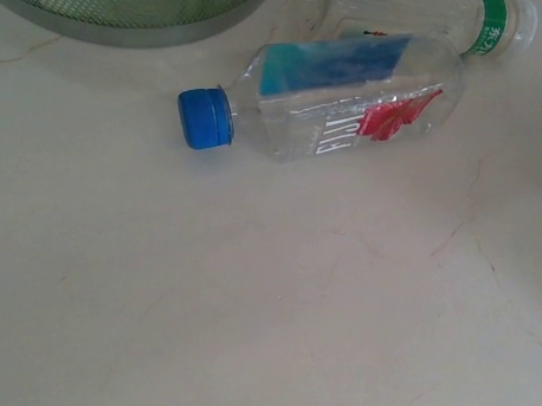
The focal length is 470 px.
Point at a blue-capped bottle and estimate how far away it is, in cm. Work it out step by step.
Pixel: (340, 98)
Edges: (180, 112), (463, 86)
Span in pixels = √((463 - 180)² + (112 - 86)²) = 284 px
Real span ≈ 15.9 cm
Depth = focal length · real span / span in pixels = 470 · 15.9 / 284 = 26.3 cm
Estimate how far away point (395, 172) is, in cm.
29.9
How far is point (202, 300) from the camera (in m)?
0.250
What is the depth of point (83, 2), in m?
0.244
